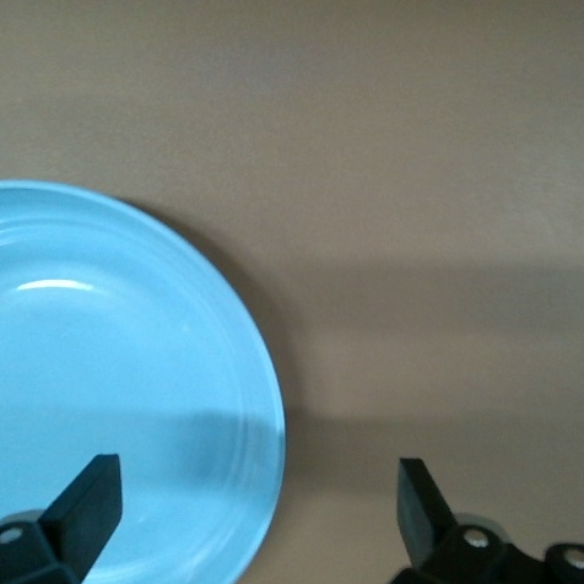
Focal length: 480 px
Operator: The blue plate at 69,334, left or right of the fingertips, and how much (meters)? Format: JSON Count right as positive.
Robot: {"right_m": -0.084}
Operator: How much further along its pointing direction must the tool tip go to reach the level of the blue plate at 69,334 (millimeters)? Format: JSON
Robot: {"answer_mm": 42}
